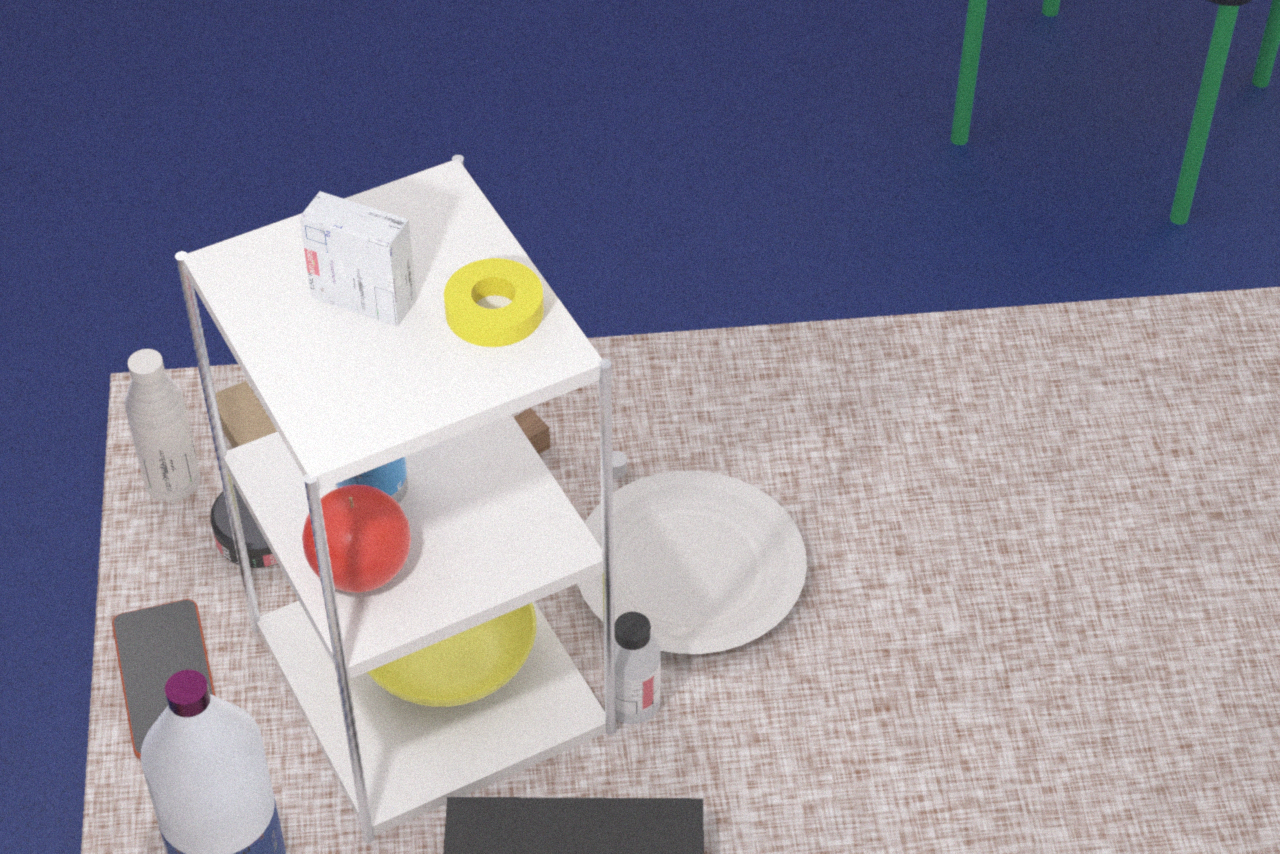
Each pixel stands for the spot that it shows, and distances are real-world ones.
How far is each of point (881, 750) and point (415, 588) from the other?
44.5 cm

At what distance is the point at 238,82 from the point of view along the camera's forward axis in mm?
3944

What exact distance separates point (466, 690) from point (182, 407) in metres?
0.369

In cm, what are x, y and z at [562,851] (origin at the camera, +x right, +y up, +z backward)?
(-6.2, -34.0, -188.3)

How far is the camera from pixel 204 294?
1.704 metres

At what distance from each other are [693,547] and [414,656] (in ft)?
0.908

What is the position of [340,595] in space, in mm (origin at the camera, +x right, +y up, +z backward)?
(-229, -129, -1801)

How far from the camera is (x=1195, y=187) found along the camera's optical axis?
3.670 m

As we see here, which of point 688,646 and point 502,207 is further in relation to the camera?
point 502,207

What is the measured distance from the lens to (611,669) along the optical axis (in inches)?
75.91

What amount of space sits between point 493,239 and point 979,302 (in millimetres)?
1966

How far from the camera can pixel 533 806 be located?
191.1cm

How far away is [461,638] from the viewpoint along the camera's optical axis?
6.704 feet

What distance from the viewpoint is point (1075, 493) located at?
2.177 m

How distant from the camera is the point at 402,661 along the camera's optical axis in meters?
2.027

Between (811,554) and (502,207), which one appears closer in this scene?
(811,554)

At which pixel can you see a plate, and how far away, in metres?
[700,560], 2.119 metres

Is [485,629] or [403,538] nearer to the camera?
[403,538]
